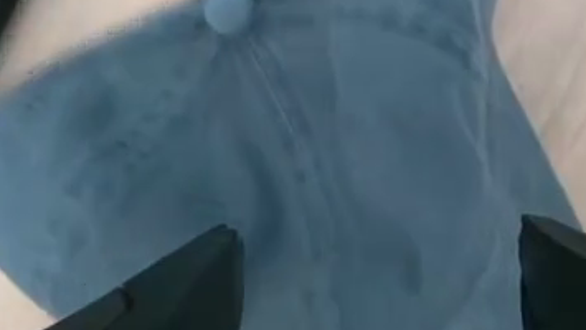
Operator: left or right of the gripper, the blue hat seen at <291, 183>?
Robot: left
